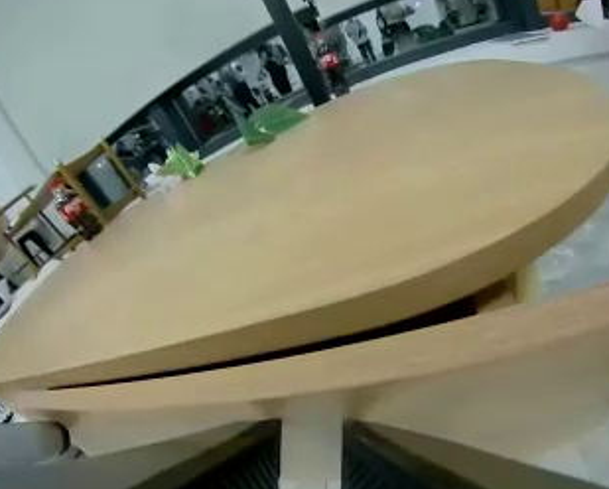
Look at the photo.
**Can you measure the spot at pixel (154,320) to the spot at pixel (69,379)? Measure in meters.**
0.078 meters

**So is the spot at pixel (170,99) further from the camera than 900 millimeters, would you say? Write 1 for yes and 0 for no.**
1

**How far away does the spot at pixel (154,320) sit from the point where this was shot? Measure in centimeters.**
12.7 centimeters

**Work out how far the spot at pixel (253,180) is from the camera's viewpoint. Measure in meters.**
0.250 meters

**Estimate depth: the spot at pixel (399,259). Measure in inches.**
3.3 inches

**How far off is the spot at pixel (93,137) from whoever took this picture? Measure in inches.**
51.7 inches

